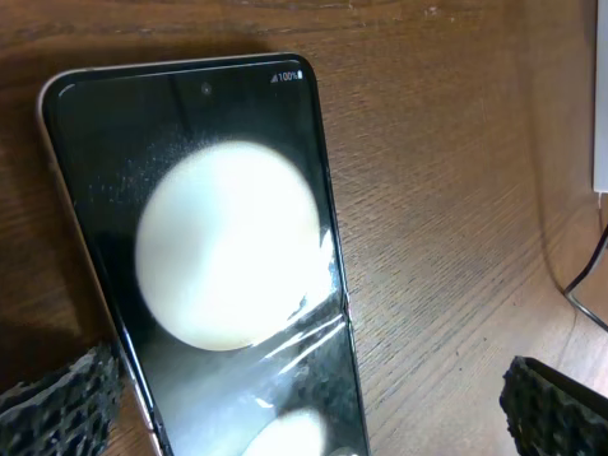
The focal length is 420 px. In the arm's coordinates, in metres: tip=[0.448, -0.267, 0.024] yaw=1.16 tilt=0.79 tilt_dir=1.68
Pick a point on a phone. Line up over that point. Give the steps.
Phone: at (184, 139)
Going straight down, the gripper lands at: (247, 341)
Gap right in the picture ~ -0.019 m
Gap up in the picture ~ 0.054 m
Picture right, in the arm's axes = (cos(yaw), sin(yaw)) = (cos(1.16), sin(1.16)) = (0.399, 0.917)
Picture up, in the arm's axes = (-sin(yaw), cos(yaw)) = (-0.917, 0.399)
Move = gap right * picture right + gap up * picture up = -0.019 * (0.399, 0.917) + 0.054 * (-0.917, 0.399) = (-0.057, 0.004) m
New position = tip + move = (0.448, -0.267) + (-0.057, 0.004) = (0.391, -0.263) m
Distance to move = sqrt((-0.057)**2 + 0.004**2) = 0.057 m
Lined up already (within 0.02 m)? 0.057 >= 0.02, so no
